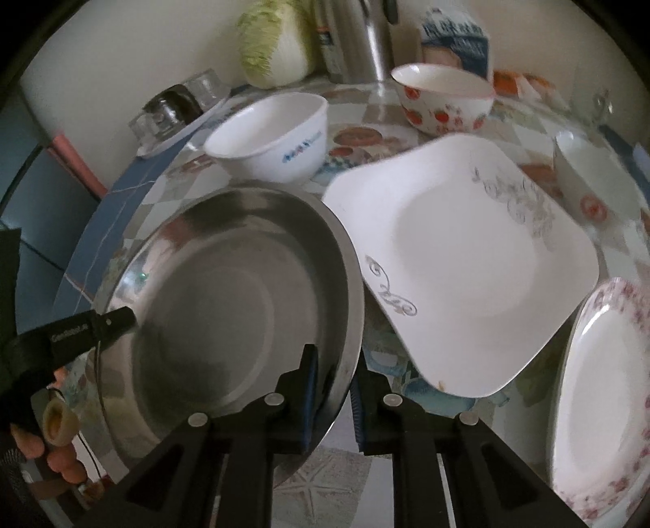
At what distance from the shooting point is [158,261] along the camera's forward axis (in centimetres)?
19.9

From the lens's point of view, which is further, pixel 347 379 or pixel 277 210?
pixel 277 210

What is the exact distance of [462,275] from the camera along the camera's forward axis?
14.6cm

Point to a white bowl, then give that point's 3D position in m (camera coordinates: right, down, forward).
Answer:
[267,137], at (-0.069, -0.167, 0.239)

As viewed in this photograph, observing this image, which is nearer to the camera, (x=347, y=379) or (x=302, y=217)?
(x=347, y=379)

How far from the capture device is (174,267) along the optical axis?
0.20 meters

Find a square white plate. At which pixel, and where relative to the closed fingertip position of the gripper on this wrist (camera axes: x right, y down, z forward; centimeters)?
[466, 264], offset (9.0, -5.1, 1.9)

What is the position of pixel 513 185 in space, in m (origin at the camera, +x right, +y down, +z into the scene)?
(0.151, -0.083, 0.152)

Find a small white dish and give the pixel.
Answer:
(593, 178)

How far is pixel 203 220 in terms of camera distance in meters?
0.20

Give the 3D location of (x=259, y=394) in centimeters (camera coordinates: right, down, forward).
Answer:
(-4.3, 6.6, 13.9)

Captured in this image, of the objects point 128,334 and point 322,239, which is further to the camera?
point 128,334

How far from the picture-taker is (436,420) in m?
0.07

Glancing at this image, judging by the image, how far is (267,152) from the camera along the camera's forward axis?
15.9cm

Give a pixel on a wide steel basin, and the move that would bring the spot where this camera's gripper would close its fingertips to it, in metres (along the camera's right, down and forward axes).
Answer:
[223, 284], offset (-0.083, -0.038, 0.052)

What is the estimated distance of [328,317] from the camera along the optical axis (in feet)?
0.47

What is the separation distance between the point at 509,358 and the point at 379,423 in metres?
0.09

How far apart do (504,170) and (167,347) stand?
12.36 inches

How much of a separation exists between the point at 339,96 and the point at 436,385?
1.274ft

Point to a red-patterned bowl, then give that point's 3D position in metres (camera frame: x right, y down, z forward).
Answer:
(442, 101), at (0.102, -0.166, 0.162)

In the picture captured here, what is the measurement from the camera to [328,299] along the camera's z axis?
14.7cm

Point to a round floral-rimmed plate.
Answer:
(601, 385)

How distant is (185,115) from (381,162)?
46.4cm
